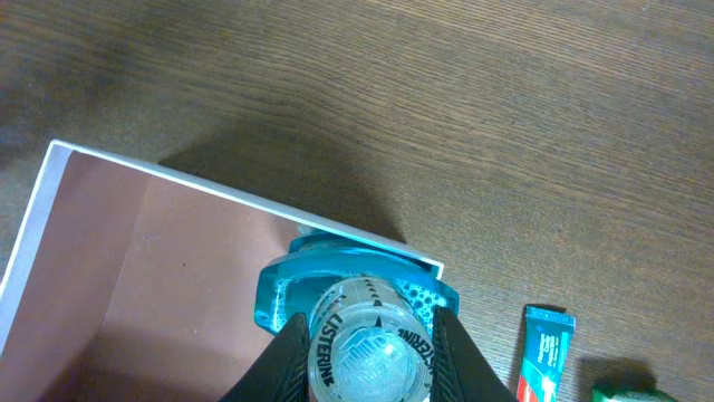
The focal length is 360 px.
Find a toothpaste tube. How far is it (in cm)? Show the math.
Location: (549, 324)
Edge pixels: (525, 353), (566, 357)
Apparent span = √((566 − 525)² + (357 − 353)²) = 41 px
Physical span ≈ 2.8 cm
Distance from the camera = focal length × physical span / apparent span = 360 × 2.8 / 41 = 24.6 cm
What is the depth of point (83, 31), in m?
0.258
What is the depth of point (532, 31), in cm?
27.0
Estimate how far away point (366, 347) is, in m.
0.076
